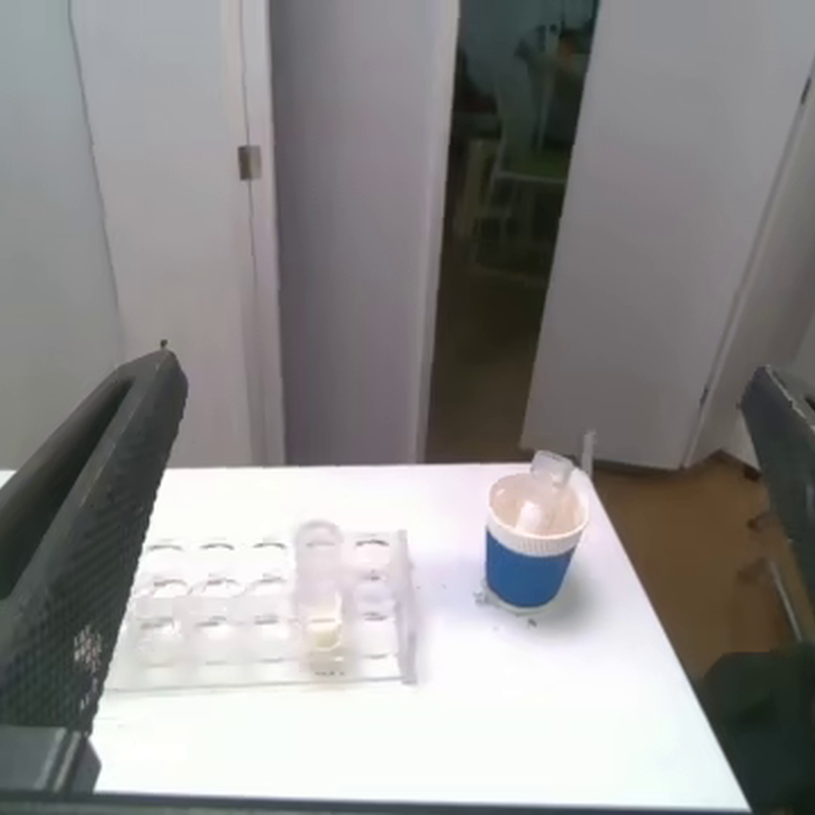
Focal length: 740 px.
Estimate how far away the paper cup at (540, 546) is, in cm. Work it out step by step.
Real size: about 6.5 cm
Edges: (488, 530), (572, 557)
Size in pixels = sqrt((572 - 488)^2 + (557 - 530)^2) = 88 px
Distance from the camera = focal length * real size / size in pixels = 740 * 6.5 / 88 = 54.7 cm
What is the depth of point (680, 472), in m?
1.87
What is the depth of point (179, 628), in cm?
52.5
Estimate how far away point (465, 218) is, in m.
2.85
